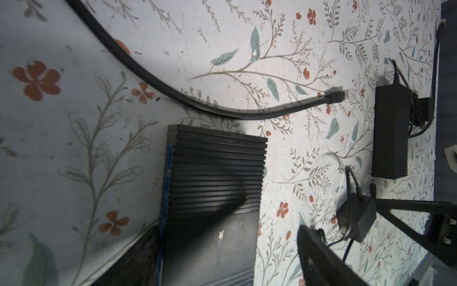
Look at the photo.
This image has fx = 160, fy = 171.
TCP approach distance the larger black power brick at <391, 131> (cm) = 16.7
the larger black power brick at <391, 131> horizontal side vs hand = right
